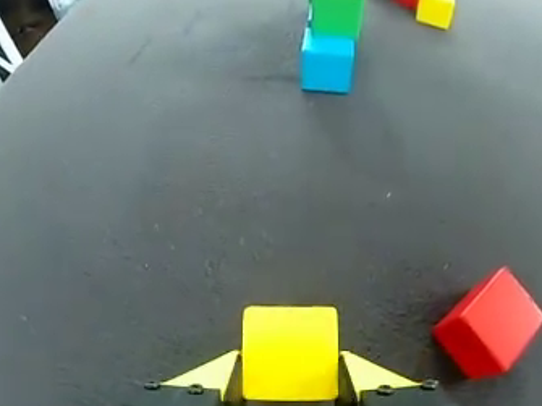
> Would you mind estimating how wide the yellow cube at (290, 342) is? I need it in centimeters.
about 3.1cm
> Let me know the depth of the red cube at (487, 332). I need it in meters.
about 0.104m
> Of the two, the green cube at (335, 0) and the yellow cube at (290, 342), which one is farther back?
the green cube
